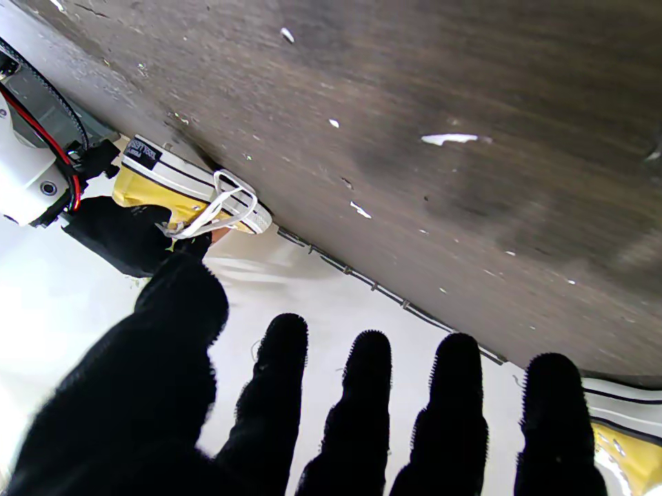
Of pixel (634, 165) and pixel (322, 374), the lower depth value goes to pixel (634, 165).
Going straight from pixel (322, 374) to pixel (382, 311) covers 11.7cm.
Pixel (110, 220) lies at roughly 38.3cm from the camera.
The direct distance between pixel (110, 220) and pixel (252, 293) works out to 23.2cm.
